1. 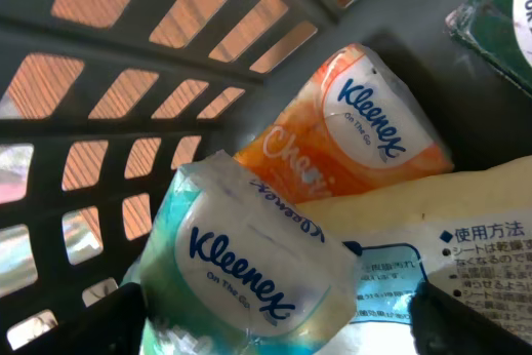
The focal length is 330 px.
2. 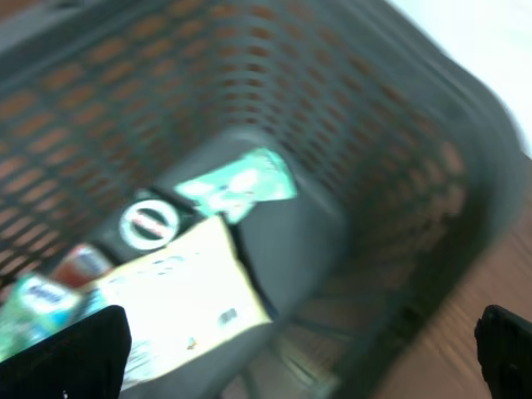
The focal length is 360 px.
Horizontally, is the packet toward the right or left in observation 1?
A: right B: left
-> A
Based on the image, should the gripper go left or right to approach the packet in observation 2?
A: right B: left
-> B
